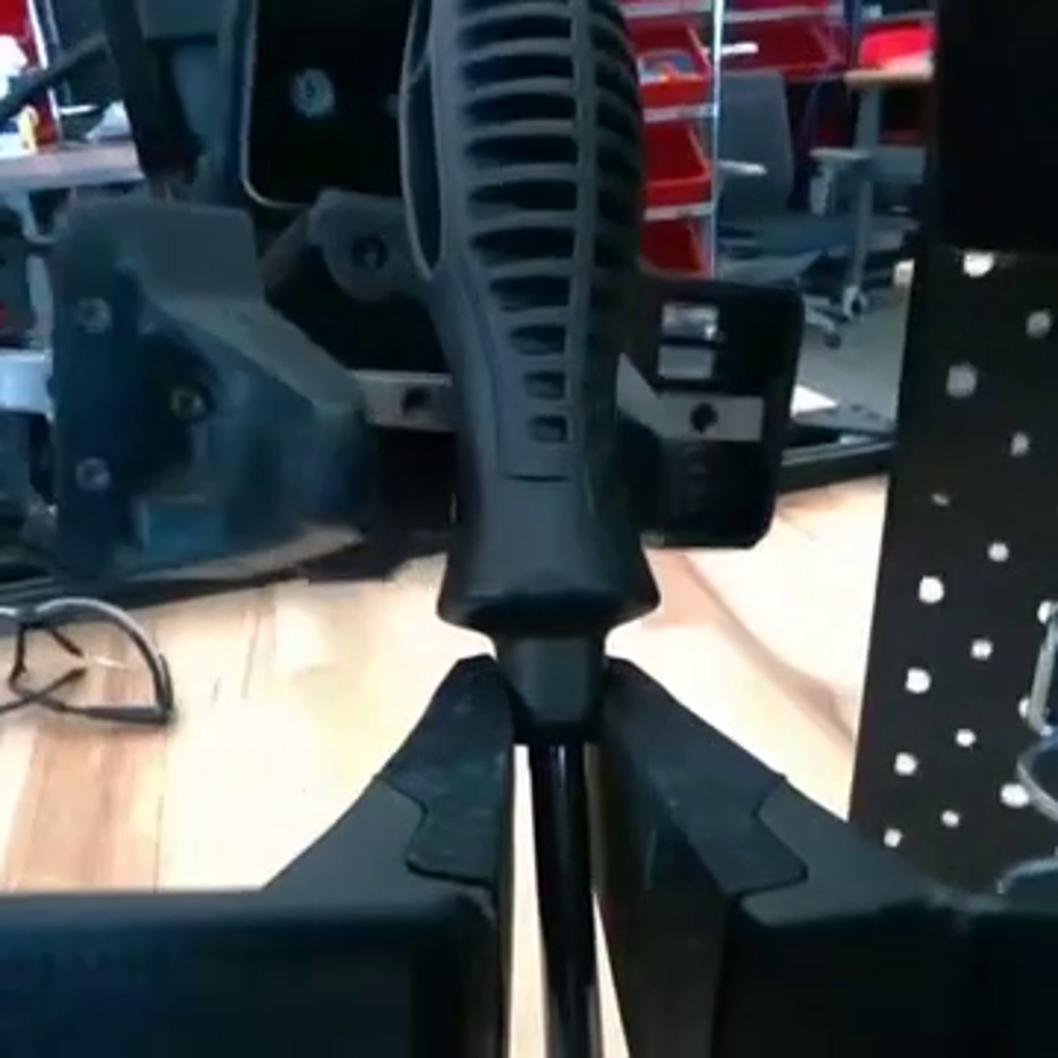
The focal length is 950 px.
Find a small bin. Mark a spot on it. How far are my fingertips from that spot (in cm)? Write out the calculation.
Where the fingertips would meet: at (547, 695), depth ≈ 10.9 cm
Small bin: at (671, 142), depth ≈ 330.0 cm
Ahead = object depth - fingertip depth = 330.0 - 10.9 = 319.1 cm
Right of the fingertips ≈ 74.7 cm
Down from the fingertips ≈ -139.1 cm
Distance = √(ahead² + right² + down²) = √(319.1² + 74.7² + (-139.1)²) = 356.0 cm
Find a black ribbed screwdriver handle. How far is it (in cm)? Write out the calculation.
Location: (521, 89)
Edge pixels: (435, 320), (626, 315)
Apparent size = √((626 - 435)² + (320 - 315)²) = 191 px
True size ≈ 2.0 cm
Distance = focal length · true size / apparent size = 950 · 2.0 / 191 = 9.9 cm
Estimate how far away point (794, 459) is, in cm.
60.7
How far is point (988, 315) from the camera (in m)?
0.20
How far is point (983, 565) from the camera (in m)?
0.22
